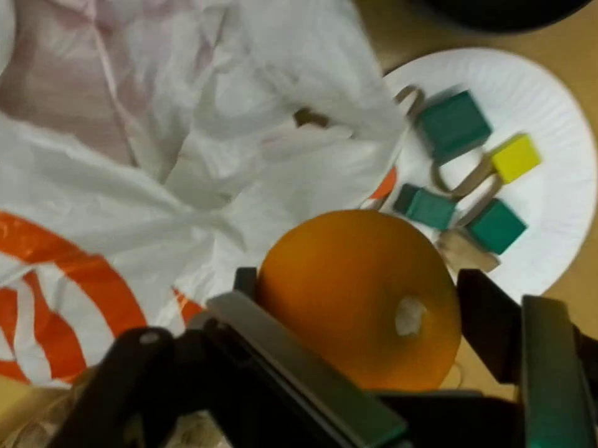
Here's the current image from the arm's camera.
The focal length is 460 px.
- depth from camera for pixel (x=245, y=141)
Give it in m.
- approx. 0.310 m
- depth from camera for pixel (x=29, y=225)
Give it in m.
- approx. 0.261 m
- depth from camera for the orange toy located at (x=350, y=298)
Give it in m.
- approx. 0.144 m
